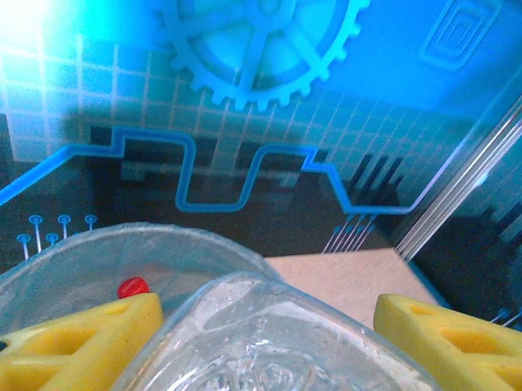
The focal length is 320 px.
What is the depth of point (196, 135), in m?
0.474
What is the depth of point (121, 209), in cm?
51.2
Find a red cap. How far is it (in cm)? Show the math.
Pixel: (134, 287)
Edge pixels: (118, 290), (147, 283)
Span in pixels = √((147 - 118)² + (290 - 283)²) = 30 px
Real span ≈ 2.9 cm
Depth = focal length · real span / span in pixels = 320 · 2.9 / 30 = 30.9 cm
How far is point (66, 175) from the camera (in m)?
0.444
